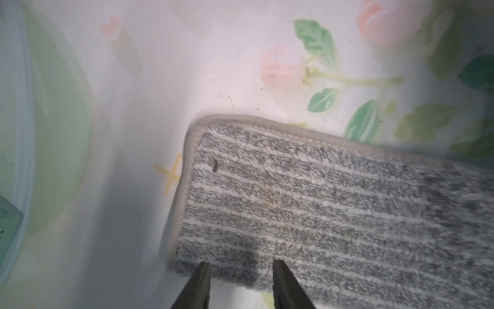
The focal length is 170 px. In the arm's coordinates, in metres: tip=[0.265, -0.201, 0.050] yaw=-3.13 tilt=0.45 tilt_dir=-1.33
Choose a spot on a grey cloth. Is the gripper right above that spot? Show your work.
Grey cloth: pixel (376, 221)
Going straight down, the gripper lands at: (248, 232)
Error right in the image ≈ 0.088 m
Error up in the image ≈ 0.011 m
Image right, in the arm's axes = (cos(yaw), sin(yaw)) = (cos(-3.13), sin(-3.13)) = (-1.000, -0.012)
Image up, in the arm's axes = (-sin(yaw), cos(yaw)) = (0.012, -1.000)
Move = error right × image right + error up × image up = 0.088 × (-1.000, -0.012) + 0.011 × (0.012, -1.000) = (-0.088, -0.012) m
Goal = tip + move = (0.265, -0.201) + (-0.088, -0.012) = (0.177, -0.213) m
Distance to move = √((-0.088)² + (-0.012)²) = 0.089 m
Lined up (within 0.02 m)? 0.089 ≥ 0.02, so no
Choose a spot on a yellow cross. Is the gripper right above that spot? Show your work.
Yellow cross: pixel (170, 173)
Going straight down, the gripper lands at: (248, 232)
Error right in the image ≈ -0.060 m
Error up in the image ≈ 0.040 m
Image right, in the arm's axes = (cos(yaw), sin(yaw)) = (cos(-3.13), sin(-3.13)) = (-1.000, -0.012)
Image up, in the arm's axes = (-sin(yaw), cos(yaw)) = (0.012, -1.000)
Move = error right × image right + error up × image up = -0.060 × (-1.000, -0.012) + 0.040 × (0.012, -1.000) = (0.060, -0.039) m
Goal = tip + move = (0.265, -0.201) + (0.060, -0.039) = (0.325, -0.240) m
Distance to move = √(0.060² + (-0.039)²) = 0.072 m
Lined up (within 0.02 m)? 0.072 ≥ 0.02, so no
